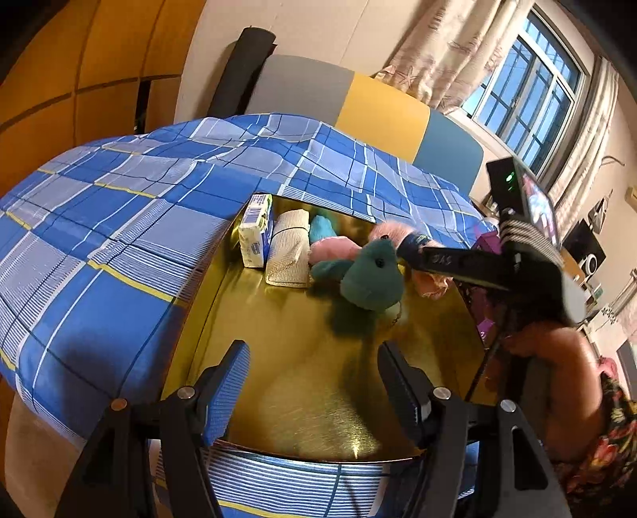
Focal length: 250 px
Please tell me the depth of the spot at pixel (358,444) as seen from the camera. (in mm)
160 mm
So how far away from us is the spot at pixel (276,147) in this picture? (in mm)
549 mm
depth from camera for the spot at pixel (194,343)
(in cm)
16.1 cm
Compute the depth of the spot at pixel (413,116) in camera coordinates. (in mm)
834 mm
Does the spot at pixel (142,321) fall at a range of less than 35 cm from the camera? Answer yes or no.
Yes
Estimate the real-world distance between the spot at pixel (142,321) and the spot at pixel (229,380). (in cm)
14.3 cm
